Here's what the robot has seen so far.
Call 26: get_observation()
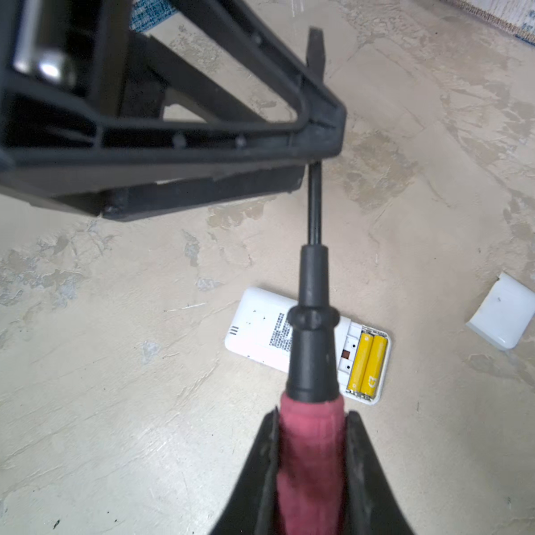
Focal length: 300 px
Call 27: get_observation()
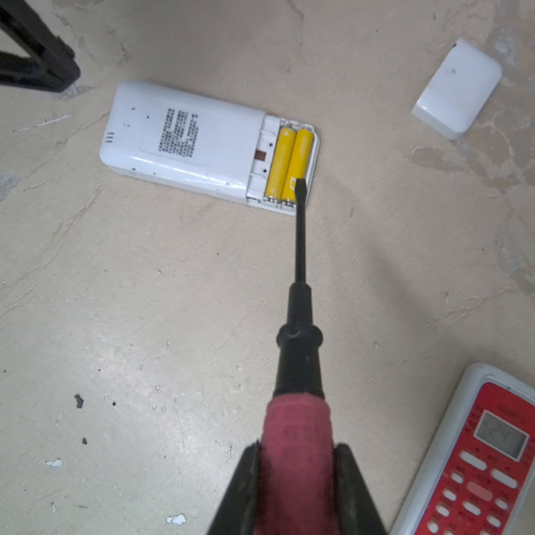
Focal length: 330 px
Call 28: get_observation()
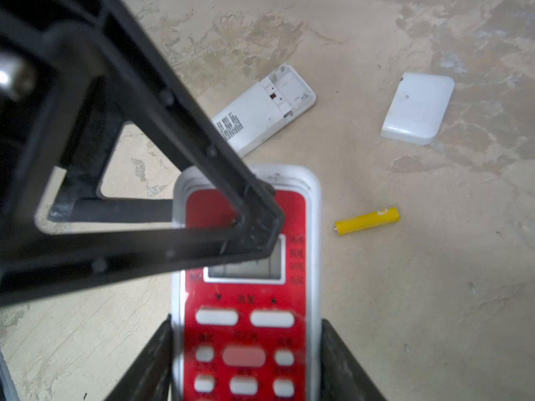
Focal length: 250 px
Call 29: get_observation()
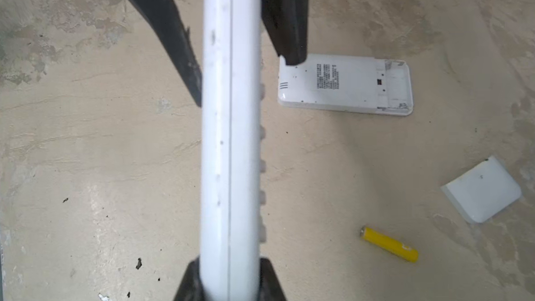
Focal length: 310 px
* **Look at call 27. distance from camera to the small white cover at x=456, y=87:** 20.5 centimetres
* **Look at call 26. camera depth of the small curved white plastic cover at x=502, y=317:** 24.1 centimetres
